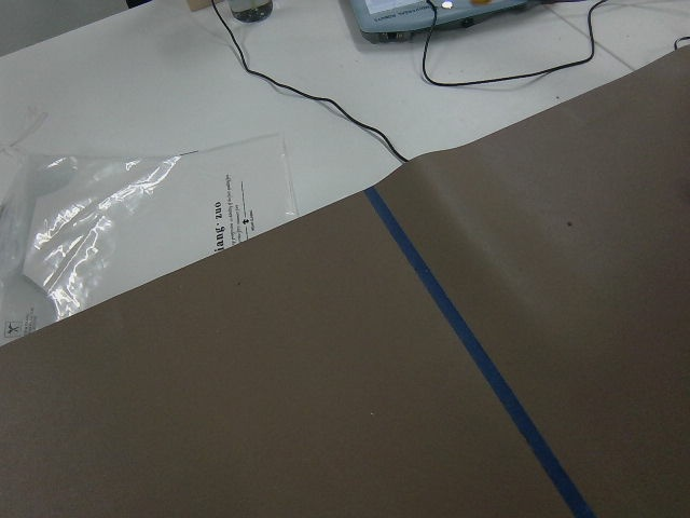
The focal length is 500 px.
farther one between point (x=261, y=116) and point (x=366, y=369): Point (x=261, y=116)
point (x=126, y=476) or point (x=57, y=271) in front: Point (x=126, y=476)
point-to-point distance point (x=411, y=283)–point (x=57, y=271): 38.6 cm
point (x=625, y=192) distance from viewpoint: 40.2 cm
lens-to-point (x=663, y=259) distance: 36.5 cm
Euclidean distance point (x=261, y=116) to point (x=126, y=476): 48.4 cm
